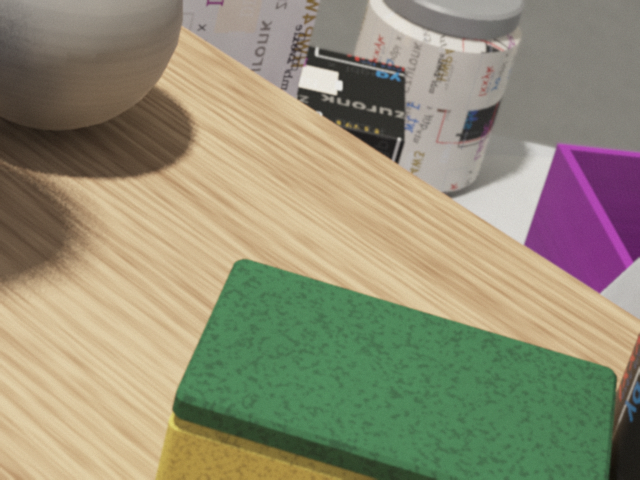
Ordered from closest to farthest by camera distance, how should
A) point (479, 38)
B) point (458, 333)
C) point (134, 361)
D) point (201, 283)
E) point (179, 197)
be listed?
point (458, 333) < point (134, 361) < point (201, 283) < point (179, 197) < point (479, 38)

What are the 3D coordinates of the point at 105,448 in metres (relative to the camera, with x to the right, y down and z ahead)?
(-0.046, 0.045, 0.411)

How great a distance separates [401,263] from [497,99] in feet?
1.898

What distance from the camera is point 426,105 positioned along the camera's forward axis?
1048mm

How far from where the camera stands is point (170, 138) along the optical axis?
531mm

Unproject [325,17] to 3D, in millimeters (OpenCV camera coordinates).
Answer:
(9, -350, 3020)

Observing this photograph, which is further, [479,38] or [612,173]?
[479,38]

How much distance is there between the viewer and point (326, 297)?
40.7 cm

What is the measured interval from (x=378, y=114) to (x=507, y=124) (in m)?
1.969

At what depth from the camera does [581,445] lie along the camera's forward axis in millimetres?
383

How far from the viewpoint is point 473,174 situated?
1095 millimetres

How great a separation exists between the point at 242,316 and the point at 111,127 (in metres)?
0.149

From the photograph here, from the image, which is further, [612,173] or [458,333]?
[612,173]

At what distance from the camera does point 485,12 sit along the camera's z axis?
3.386 feet

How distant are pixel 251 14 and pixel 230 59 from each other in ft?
0.687

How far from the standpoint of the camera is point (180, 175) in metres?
0.516

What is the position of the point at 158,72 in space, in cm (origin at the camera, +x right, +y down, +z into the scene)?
(-4.2, -4.4, 50.5)

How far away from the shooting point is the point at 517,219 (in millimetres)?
1087

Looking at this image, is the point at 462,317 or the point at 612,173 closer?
the point at 462,317

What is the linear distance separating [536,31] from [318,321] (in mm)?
2809

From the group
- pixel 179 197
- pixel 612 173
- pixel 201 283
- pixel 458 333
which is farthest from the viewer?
pixel 612 173

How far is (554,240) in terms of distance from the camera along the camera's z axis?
90.1 cm

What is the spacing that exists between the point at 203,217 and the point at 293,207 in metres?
0.028
